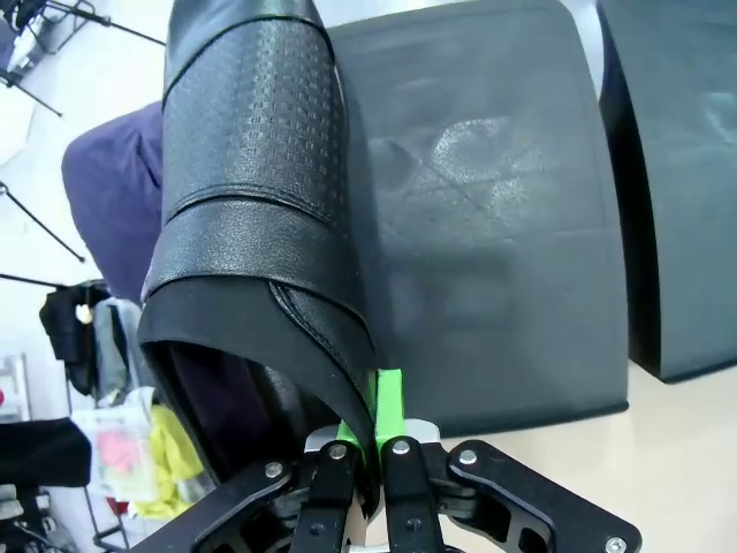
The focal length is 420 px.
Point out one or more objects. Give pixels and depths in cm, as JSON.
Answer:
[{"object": "black leather shoe", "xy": [255, 207], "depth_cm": 11.6}]

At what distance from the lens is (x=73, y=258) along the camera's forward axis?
163.5cm

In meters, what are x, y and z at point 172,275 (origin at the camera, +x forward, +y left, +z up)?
(0.108, 0.055, 0.002)

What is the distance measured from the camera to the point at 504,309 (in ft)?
0.722

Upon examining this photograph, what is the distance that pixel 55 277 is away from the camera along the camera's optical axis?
5.466ft

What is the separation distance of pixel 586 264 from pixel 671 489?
0.724ft

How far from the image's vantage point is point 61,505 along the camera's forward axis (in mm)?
1579

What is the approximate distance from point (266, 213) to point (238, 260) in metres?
0.017

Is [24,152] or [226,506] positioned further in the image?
[24,152]

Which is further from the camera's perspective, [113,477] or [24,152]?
[24,152]

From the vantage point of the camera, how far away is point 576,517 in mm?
75

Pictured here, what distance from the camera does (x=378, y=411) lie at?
0.125 metres

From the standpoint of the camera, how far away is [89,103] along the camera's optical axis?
1803mm

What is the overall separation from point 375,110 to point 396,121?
0.043ft

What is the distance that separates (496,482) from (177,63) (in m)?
0.187

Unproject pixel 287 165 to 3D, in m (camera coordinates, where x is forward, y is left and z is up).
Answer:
(0.124, 0.025, 0.036)

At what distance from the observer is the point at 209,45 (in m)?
0.137

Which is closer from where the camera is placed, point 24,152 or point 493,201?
point 493,201
